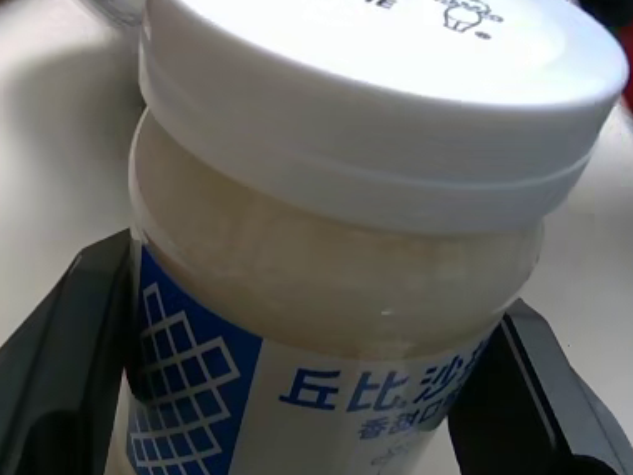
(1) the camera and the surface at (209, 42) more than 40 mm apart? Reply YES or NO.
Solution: YES
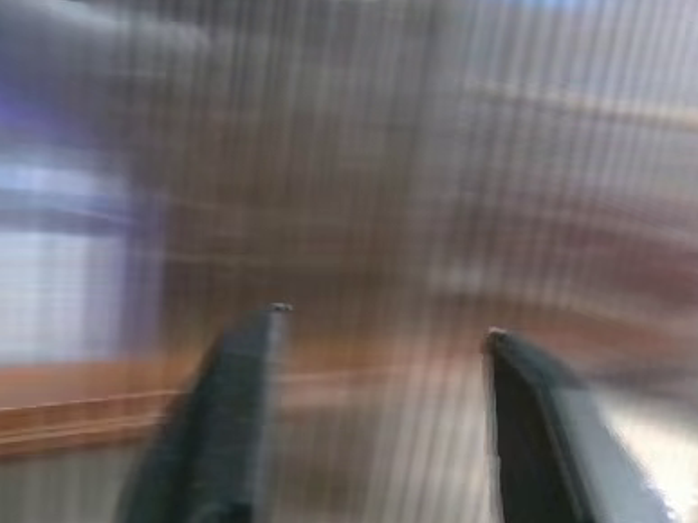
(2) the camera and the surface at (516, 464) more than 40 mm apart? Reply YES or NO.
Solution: YES
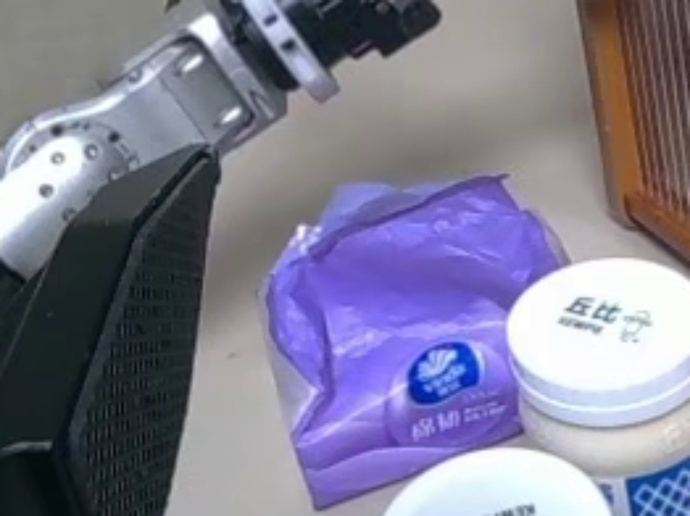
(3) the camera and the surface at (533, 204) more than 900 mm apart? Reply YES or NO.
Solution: NO
